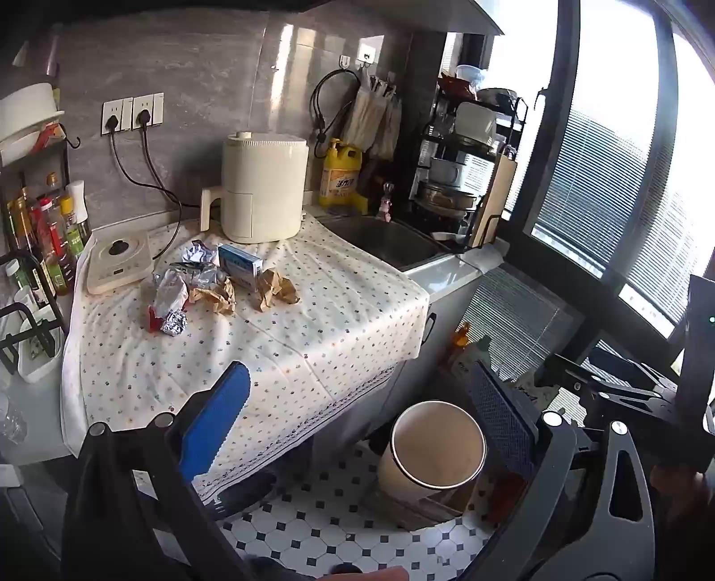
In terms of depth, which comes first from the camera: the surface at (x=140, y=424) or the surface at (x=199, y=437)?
The surface at (x=199, y=437).
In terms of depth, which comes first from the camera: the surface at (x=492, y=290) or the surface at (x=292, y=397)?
The surface at (x=292, y=397).
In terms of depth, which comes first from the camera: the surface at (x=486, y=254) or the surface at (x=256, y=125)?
The surface at (x=256, y=125).
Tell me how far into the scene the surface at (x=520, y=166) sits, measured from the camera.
30.3 inches.
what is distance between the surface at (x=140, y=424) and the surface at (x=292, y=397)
9.9 inches.
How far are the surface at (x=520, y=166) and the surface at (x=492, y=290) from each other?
19.5 inches.
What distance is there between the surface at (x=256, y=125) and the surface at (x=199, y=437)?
32.9 inches.
